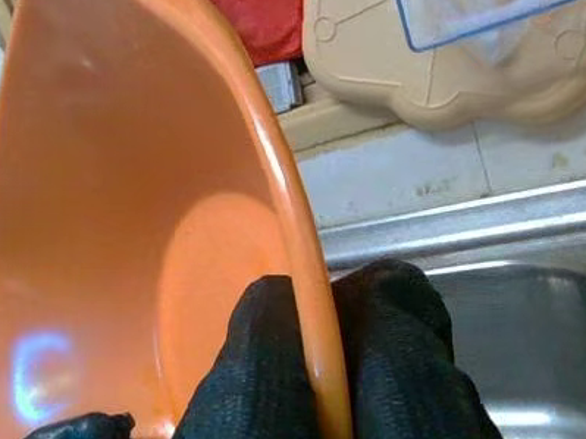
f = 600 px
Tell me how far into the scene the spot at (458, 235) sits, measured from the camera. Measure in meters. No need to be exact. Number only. 0.53
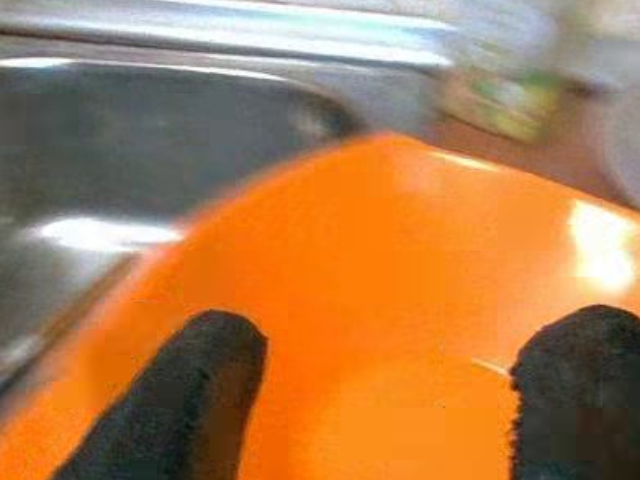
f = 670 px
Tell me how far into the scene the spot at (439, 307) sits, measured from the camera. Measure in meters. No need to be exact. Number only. 0.23
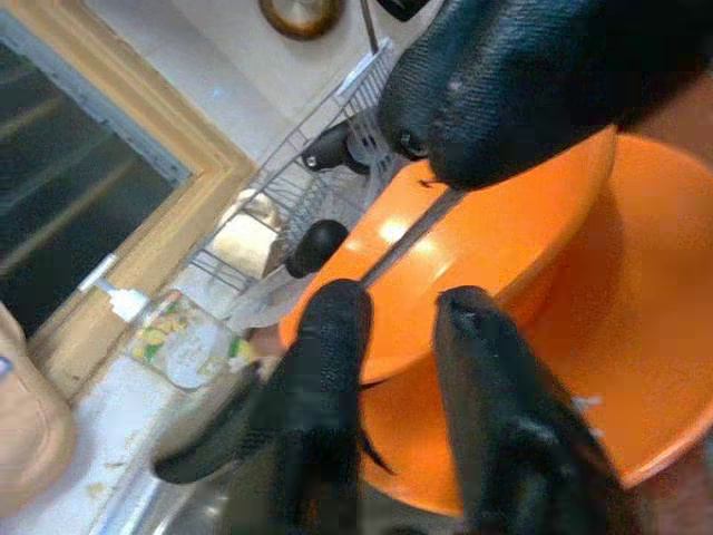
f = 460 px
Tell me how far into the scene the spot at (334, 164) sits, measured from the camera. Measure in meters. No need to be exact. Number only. 0.64
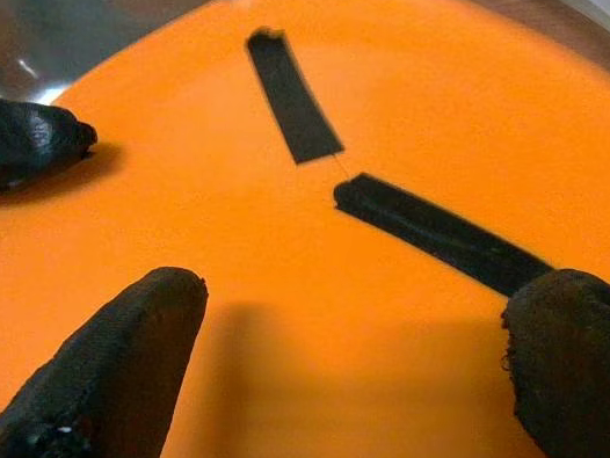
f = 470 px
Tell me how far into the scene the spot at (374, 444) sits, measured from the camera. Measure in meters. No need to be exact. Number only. 0.09
